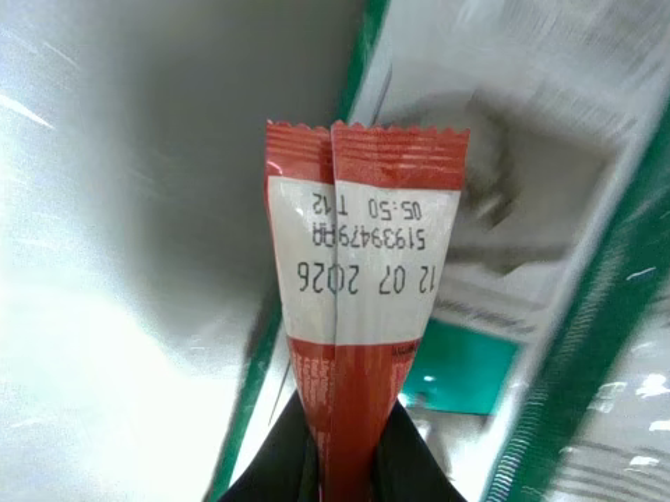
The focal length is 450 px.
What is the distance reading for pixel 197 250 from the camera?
4.14 inches

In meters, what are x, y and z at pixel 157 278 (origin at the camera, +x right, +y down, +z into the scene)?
(-0.041, 0.006, 0.106)

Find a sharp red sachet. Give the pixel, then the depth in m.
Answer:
(365, 280), 0.069 m

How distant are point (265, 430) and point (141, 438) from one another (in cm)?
3.1

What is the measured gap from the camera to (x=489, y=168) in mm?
101

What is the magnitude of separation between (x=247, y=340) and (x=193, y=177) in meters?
0.04

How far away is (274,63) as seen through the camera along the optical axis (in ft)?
0.32

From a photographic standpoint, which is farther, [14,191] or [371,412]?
[14,191]

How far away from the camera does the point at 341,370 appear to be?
69mm

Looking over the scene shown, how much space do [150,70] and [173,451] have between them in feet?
0.30

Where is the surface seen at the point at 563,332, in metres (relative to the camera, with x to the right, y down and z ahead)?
(0.055, 0.020, 0.108)

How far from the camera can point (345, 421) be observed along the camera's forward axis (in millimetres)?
69

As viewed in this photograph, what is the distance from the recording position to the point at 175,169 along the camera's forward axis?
100mm

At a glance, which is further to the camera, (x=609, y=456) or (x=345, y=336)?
(x=609, y=456)

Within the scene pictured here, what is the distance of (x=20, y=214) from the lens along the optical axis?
0.327 ft

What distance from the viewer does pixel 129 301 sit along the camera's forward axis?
0.11 meters

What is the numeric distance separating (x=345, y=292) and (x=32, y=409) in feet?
0.30
